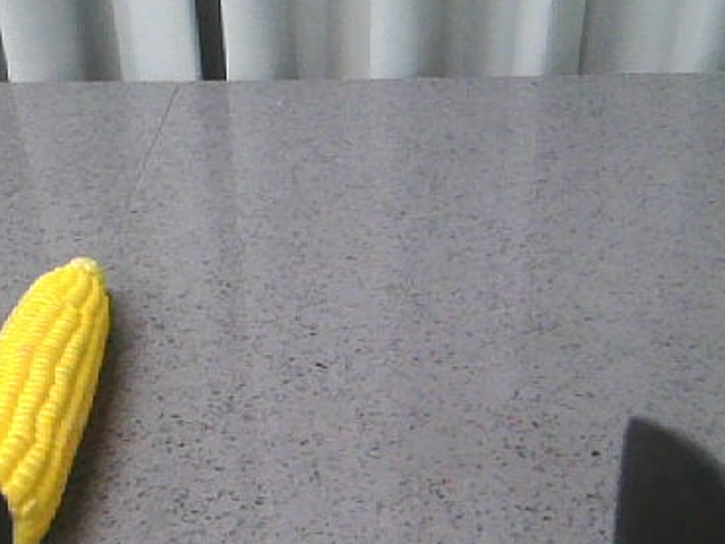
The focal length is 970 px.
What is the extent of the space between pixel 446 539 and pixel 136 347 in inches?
7.11

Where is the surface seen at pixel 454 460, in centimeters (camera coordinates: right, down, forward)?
(3.7, 7.6, 39.6)

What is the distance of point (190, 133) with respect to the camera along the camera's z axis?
66.8cm

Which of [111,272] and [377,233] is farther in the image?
[377,233]

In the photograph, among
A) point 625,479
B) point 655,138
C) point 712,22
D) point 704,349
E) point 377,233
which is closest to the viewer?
point 625,479

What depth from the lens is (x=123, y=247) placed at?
0.537 meters

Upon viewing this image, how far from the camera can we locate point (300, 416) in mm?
417

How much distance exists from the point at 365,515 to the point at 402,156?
1.039 ft

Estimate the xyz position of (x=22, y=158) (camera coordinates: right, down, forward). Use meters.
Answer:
(-0.225, -0.075, 0.631)

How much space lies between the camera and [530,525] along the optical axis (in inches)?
14.46

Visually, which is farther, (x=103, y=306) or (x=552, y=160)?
(x=552, y=160)

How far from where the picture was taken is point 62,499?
37.4cm

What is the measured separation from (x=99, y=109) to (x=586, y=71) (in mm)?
376

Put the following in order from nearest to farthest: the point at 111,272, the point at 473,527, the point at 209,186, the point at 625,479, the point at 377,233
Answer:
the point at 625,479
the point at 473,527
the point at 111,272
the point at 377,233
the point at 209,186

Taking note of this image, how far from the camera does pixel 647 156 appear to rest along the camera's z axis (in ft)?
2.077

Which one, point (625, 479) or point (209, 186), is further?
point (209, 186)

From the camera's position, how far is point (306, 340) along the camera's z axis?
18.28 inches

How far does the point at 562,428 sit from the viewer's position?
413 millimetres

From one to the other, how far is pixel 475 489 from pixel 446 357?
84 mm

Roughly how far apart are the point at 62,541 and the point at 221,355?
123 millimetres

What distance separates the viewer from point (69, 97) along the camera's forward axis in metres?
0.723

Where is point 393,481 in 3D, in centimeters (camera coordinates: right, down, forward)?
(1.2, 8.3, 38.5)

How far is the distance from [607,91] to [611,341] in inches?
12.47
